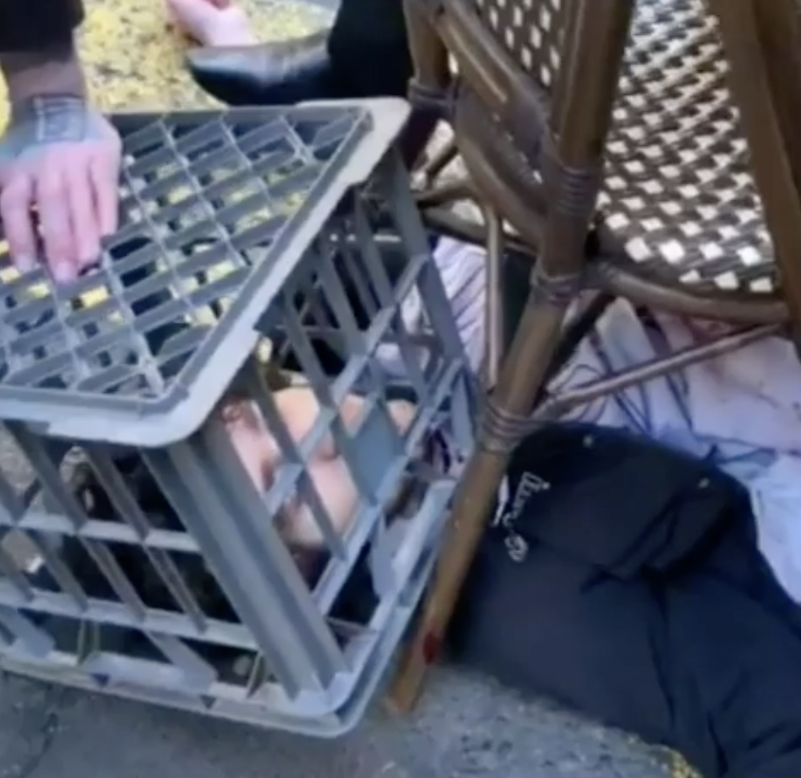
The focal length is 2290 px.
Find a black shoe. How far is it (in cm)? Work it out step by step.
Pixel: (266, 72)
Opposite edges: (191, 72), (331, 70)
Apparent span = √((331 − 191)² + (72 − 70)²) = 140 px
Physical span ≈ 18.0 cm
Distance = focal length × physical span ÷ apparent span = 2290 × 18.0 ÷ 140 = 294.4 cm
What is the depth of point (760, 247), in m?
2.092
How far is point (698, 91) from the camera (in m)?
2.309
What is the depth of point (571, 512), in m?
2.370
